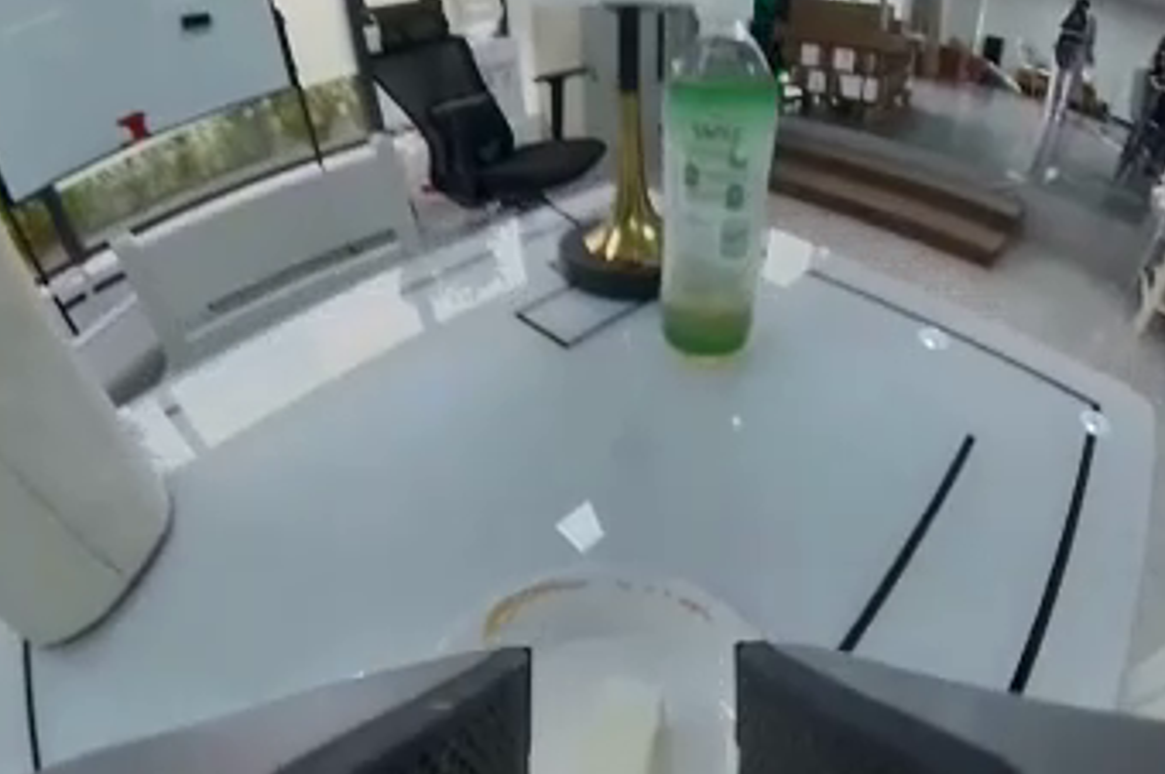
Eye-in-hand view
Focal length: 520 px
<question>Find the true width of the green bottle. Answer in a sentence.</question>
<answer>The width across the green bottle works out to 5.8 centimetres.</answer>
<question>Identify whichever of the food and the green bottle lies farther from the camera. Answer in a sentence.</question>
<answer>When the food and the green bottle are compared by camera distance, the farther is the green bottle.</answer>
